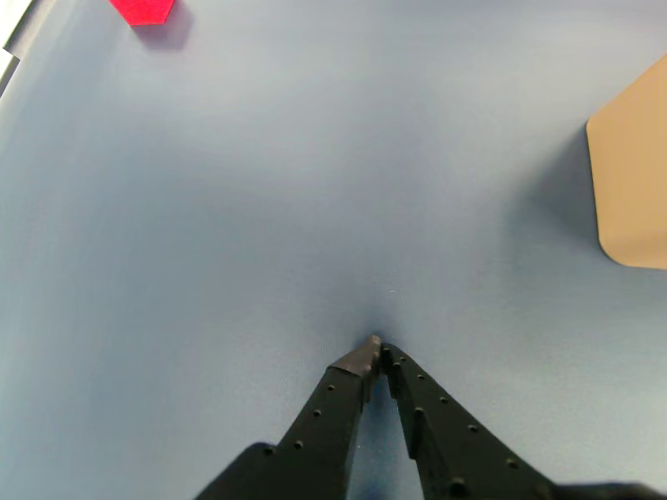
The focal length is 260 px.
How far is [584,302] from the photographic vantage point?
124mm

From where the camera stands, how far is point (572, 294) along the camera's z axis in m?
0.126

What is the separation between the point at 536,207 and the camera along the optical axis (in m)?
0.135

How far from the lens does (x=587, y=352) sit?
12.0 centimetres

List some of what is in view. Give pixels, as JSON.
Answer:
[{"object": "box", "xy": [635, 177]}, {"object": "red cube", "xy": [145, 9]}]

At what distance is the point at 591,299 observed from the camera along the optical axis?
4.89 inches
